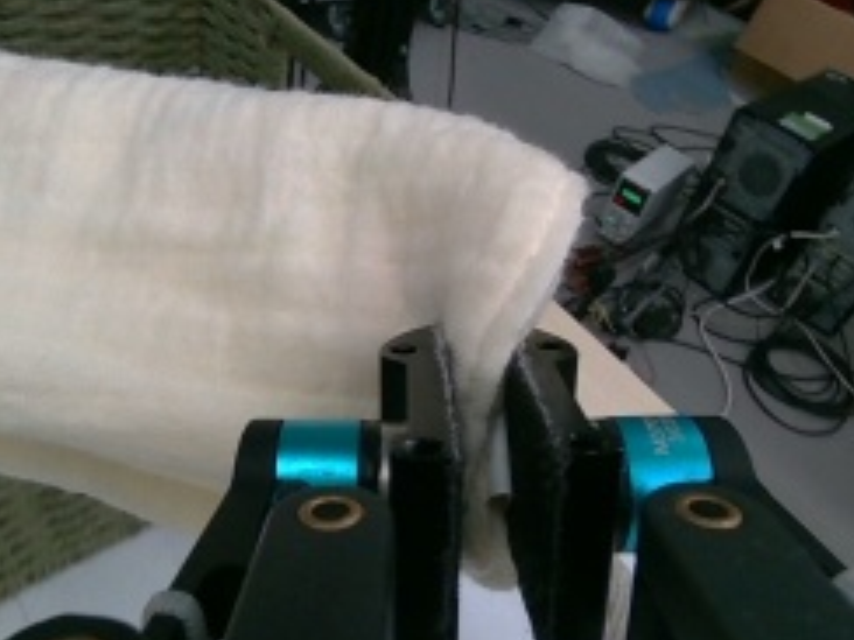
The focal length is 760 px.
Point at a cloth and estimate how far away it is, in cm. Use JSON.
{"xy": [50, 264], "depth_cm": 14.0}
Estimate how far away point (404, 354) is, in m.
0.103
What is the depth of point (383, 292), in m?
0.134
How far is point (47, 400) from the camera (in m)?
0.135
